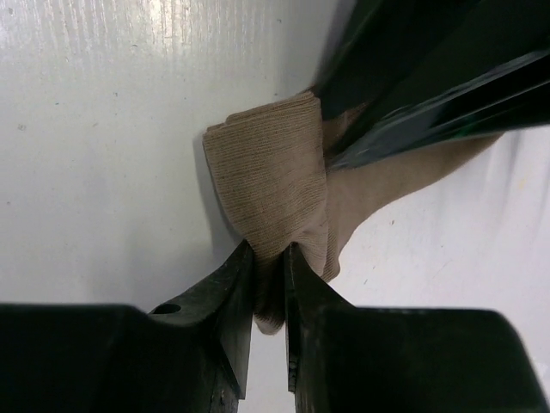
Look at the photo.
In this image, how far are the gripper's fingertips from the brown sock (centimeters)? Return JSON. -> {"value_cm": 3.3}
